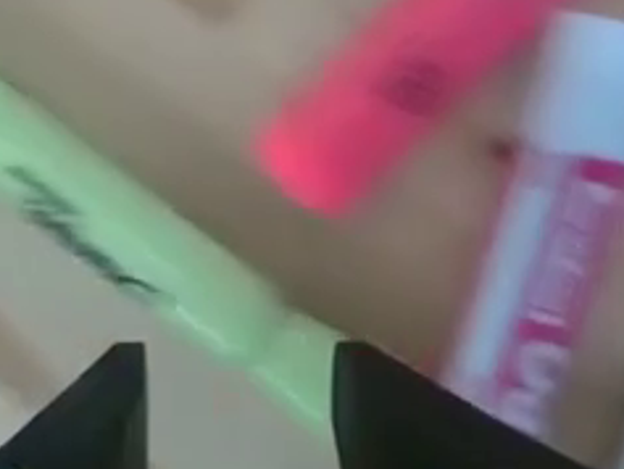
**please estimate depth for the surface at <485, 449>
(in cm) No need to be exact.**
The surface at <485, 449> sits about 8 cm away.

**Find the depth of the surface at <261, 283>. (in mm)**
148 mm from the camera.

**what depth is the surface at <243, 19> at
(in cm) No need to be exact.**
I'd say 15 cm.

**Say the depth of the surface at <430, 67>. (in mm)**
Its depth is about 129 mm.

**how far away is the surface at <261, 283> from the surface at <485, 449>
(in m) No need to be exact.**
0.07 m or so.

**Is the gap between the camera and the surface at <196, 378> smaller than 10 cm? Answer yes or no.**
No

